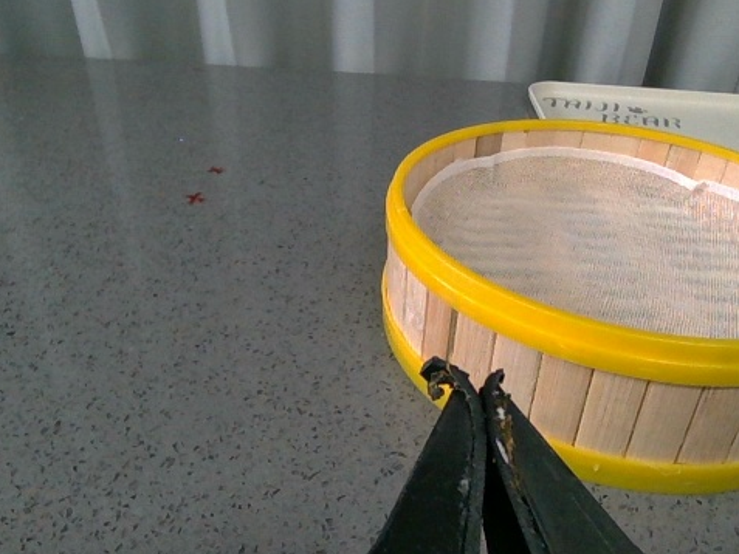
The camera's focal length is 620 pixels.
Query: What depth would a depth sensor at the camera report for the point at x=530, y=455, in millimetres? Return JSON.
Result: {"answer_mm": 79}
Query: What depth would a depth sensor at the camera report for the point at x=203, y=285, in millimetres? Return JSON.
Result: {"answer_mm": 331}
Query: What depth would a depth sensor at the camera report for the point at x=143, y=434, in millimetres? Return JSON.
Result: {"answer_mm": 241}
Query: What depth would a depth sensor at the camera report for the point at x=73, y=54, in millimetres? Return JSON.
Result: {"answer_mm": 750}
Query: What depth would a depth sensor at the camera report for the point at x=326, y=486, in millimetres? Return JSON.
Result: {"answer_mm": 220}
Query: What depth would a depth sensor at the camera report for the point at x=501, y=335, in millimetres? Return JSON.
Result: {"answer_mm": 211}
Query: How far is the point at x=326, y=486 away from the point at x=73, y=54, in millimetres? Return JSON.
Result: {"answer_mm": 710}
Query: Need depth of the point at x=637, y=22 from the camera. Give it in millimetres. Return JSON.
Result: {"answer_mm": 635}
